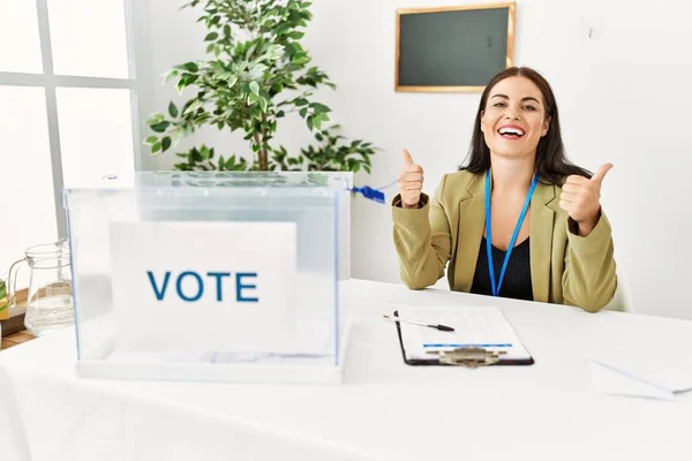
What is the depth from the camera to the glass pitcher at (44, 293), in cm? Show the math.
Edges: (40, 244), (40, 335)
Real size parallel to the image plane ≈ 21.9 cm
Size in pixels = 335 − 244 = 91 px
Focal length ≈ 620 px
Distance = focal length × real size ÷ size in pixels = 620 × 21.9 ÷ 91 = 149.2 cm
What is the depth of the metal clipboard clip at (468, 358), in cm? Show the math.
Edges: (438, 355), (500, 355)
Real size parallel to the image plane ≈ 9.9 cm
Size in pixels = 500 − 438 = 62 px
Distance = focal length × real size ÷ size in pixels = 620 × 9.9 ÷ 62 = 99.0 cm
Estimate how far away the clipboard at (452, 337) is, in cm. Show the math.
Edges: (388, 317), (533, 362)
Real size parallel to the image plane ≈ 24.2 cm
Size in pixels = √((533 − 388)² + (362 − 317)²) = 152 px
Distance = focal length × real size ÷ size in pixels = 620 × 24.2 ÷ 152 = 98.7 cm
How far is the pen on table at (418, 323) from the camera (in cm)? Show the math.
Edges: (382, 316), (455, 330)
Real size parallel to the image plane ≈ 13.5 cm
Size in pixels = √((455 − 382)² + (330 − 316)²) = 74 px
Distance = focal length × real size ÷ size in pixels = 620 × 13.5 ÷ 74 = 113.1 cm
